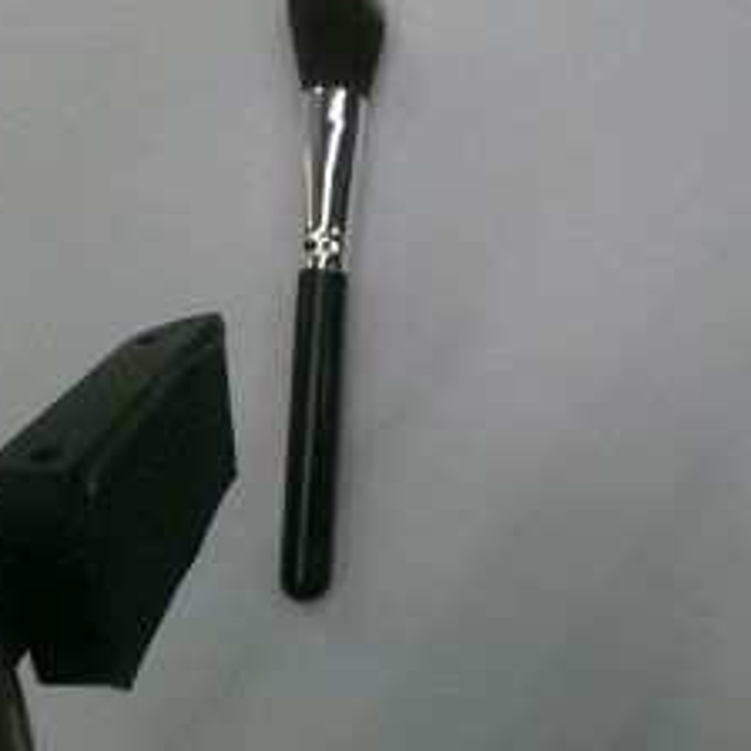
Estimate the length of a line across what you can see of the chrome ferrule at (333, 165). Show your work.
Actual span ≈ 4.6 cm
Opposite edges: (333, 88), (333, 269)
Apparent span = 269 - 88 = 181 px
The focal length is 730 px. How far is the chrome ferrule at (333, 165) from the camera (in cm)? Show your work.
Distance from the camera = focal length * actual span / apparent span = 730 * 4.6 / 181 = 18.6 cm
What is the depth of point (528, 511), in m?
0.177
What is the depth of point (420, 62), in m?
0.196
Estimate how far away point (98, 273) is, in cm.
17.8
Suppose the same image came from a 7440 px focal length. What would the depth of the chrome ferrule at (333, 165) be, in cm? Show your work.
Distance from the camera = focal length * actual span / apparent span = 7440 * 4.6 / 181 = 189.1 cm
